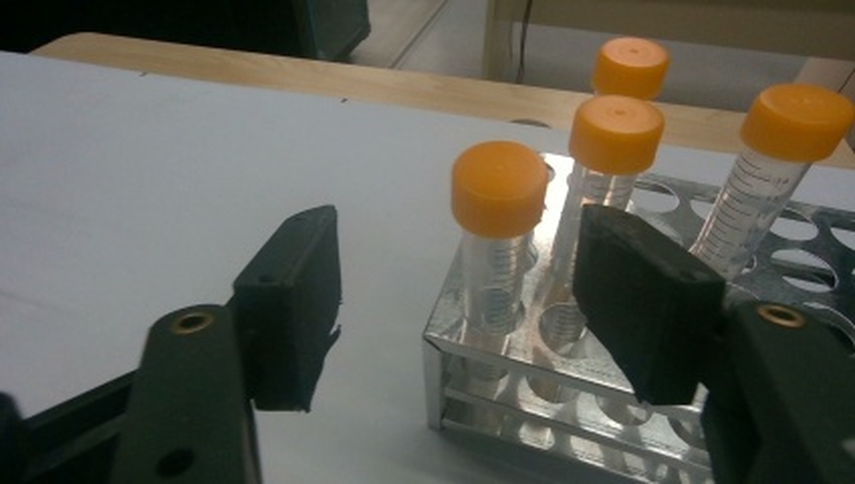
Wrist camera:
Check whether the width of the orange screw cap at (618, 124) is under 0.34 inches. Nope
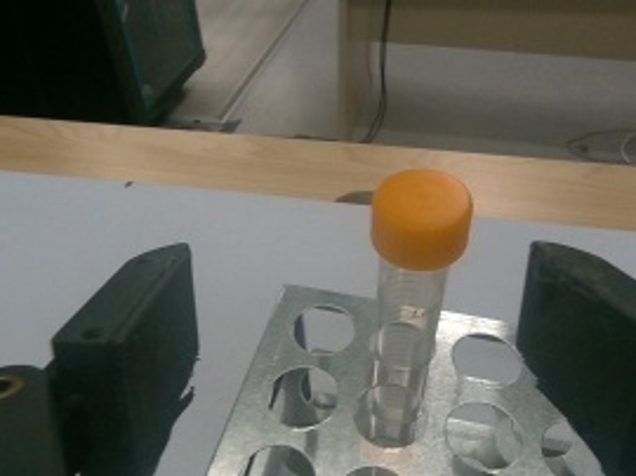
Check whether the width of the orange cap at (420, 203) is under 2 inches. Yep
